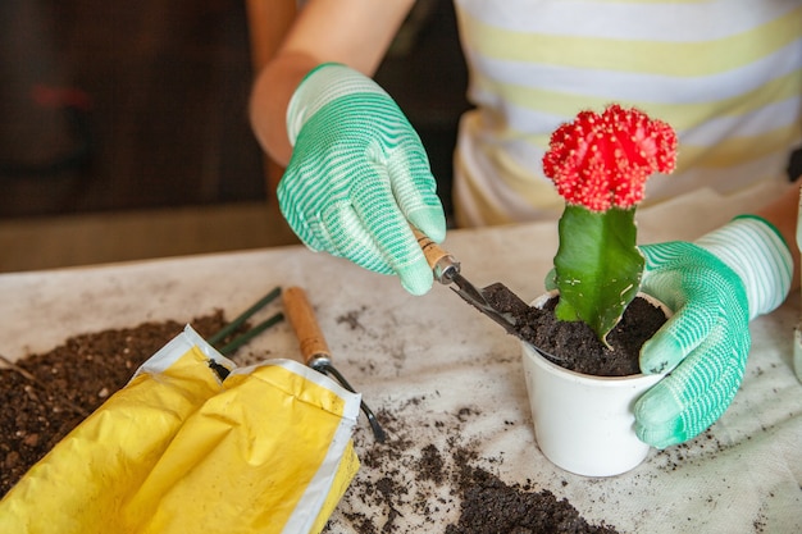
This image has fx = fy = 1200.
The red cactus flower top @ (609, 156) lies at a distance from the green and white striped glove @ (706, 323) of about 5.2 inches.
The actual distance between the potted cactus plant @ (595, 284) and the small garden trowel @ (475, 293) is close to 2.8 inches.
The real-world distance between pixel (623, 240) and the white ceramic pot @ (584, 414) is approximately 4.4 inches.
